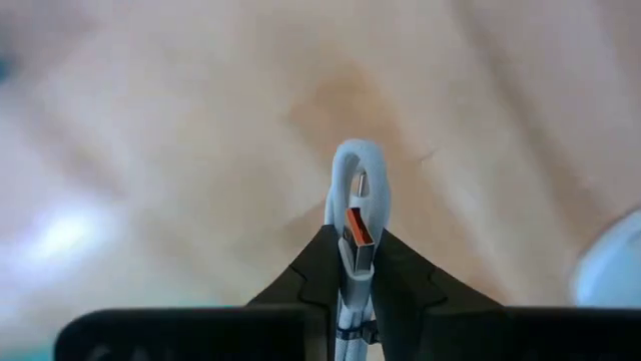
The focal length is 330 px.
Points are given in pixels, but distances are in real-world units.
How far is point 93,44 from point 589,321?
0.168 meters

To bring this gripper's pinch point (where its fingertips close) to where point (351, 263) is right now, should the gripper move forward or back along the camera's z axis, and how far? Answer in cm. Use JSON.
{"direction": "back", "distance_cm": 2.1}

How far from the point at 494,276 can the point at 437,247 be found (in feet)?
0.111

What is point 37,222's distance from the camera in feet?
0.527

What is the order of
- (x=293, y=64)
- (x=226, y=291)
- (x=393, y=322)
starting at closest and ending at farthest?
(x=393, y=322) → (x=293, y=64) → (x=226, y=291)

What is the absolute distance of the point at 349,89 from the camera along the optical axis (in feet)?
0.425

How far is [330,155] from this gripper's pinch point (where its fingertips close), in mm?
44

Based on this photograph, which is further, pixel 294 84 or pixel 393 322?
pixel 294 84

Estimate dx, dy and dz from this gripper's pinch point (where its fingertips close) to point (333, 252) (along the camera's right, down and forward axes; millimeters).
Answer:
(-8, -2, -25)

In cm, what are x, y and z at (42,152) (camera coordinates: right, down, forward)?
(-12.8, -1.4, 14.7)

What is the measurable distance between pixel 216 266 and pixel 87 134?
0.084 metres

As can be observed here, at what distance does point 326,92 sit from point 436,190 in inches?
2.51

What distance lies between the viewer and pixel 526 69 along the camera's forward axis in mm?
124

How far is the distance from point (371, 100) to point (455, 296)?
8.9 cm

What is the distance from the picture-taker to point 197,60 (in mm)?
129

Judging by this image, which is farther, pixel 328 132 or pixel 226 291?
pixel 226 291

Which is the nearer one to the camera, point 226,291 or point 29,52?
point 29,52

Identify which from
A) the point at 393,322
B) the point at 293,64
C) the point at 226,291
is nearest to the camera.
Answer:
the point at 393,322

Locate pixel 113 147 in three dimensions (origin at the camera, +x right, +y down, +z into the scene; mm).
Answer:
(-94, -16, 144)

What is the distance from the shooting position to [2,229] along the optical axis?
0.534 feet

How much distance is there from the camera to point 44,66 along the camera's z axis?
132 millimetres

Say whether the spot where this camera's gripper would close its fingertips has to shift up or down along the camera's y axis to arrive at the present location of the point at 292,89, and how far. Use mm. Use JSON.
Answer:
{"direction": "up", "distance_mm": 57}

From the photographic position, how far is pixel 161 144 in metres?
0.142

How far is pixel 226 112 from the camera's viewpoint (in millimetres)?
136

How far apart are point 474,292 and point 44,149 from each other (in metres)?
0.181

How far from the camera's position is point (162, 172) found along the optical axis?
0.147m

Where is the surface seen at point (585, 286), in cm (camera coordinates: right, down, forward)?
(12.9, 5.0, 15.8)
